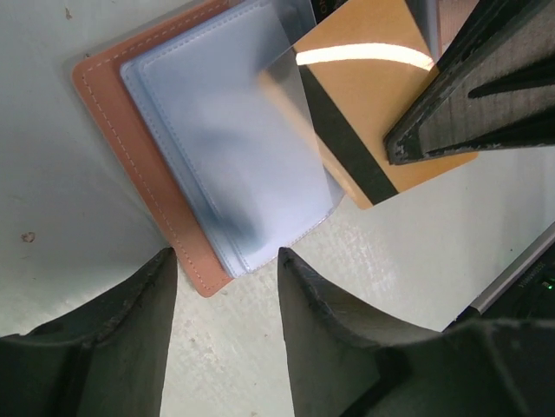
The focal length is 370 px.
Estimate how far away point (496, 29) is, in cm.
11.4
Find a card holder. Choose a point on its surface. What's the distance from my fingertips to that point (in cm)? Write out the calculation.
Where the fingertips would meet: at (226, 254), depth ~ 14.9 cm
Card holder: at (262, 193), depth ~ 15.1 cm
Ahead = object depth - fingertip depth = 15.1 - 14.9 = 0.2 cm
Right of the fingertips ~ 1.5 cm
Down from the fingertips ~ -2.4 cm
Straight-line distance = sqrt(ahead**2 + right**2 + down**2) = sqrt(0.2**2 + 1.5**2 + (-2.4)**2) = 2.8 cm
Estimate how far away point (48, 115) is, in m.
0.115
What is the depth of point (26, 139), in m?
0.114
